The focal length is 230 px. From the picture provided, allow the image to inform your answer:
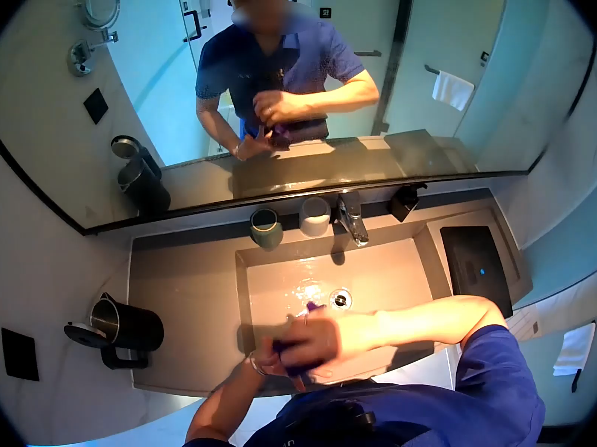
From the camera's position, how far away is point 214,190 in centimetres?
70.3

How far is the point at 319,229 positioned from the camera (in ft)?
2.003

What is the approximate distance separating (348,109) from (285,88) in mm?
194

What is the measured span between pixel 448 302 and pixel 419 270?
0.481m

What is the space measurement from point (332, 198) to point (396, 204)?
201 millimetres

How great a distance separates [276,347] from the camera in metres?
0.265

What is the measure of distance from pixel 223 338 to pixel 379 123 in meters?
1.825

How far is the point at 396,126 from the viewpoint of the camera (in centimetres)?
164.6

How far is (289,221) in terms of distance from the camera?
0.610 meters

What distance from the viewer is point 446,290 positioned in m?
0.579

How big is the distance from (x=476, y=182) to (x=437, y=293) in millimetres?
448

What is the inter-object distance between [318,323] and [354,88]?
1.843 ft

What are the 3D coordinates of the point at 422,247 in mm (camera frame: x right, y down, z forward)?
(434, 86, 719)

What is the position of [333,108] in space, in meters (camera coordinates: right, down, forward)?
(0.091, -0.299, 0.539)

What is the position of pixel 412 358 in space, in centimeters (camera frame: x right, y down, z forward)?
(28.5, 33.8, 44.7)

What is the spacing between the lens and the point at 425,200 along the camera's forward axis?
69.3cm

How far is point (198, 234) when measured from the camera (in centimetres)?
60.5

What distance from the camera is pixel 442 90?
1.158 metres
